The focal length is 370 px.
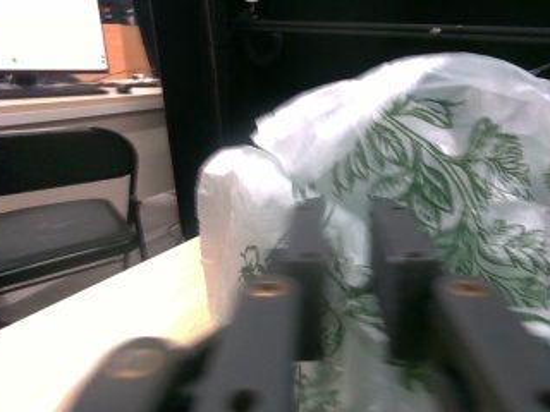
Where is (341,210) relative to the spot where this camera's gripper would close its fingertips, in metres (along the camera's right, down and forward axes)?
(0.004, -0.006, 0.028)

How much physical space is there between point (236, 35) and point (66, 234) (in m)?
0.981

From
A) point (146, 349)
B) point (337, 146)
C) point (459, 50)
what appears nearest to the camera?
point (146, 349)

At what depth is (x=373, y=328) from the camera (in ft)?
0.340

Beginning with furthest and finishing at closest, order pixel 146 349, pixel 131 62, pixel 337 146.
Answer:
pixel 131 62
pixel 337 146
pixel 146 349

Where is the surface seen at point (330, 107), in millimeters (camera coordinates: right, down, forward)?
(25, -44, 166)

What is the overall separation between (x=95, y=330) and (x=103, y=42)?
62.68 inches

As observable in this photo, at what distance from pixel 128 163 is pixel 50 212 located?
1.426 ft

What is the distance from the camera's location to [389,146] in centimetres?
14.7

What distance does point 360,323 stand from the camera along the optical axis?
0.352 feet

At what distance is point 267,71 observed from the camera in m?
1.579

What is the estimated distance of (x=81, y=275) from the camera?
170.1 centimetres

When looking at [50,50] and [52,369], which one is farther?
[50,50]

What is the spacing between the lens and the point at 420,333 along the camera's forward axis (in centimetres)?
8.2

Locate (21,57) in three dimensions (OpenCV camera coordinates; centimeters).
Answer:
(-98.6, -58.3, 155.6)

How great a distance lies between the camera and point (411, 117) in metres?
0.153

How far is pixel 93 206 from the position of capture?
137.2cm

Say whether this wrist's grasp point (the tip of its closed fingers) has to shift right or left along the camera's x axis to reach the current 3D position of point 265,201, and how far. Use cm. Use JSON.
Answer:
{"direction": "left", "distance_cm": 2.4}

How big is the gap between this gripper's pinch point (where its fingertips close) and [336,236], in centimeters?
1.7

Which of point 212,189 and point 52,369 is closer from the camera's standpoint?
point 212,189

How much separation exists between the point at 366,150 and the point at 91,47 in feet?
6.121

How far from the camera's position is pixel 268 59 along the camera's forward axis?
5.096ft

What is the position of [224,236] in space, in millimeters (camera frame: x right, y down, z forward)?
(-21, 13, 163)

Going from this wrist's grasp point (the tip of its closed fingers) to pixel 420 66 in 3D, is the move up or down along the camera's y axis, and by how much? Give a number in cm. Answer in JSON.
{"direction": "up", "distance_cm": 7.3}

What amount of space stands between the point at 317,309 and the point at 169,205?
6.874ft

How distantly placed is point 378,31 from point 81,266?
118.1cm

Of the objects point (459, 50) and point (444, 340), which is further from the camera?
point (459, 50)
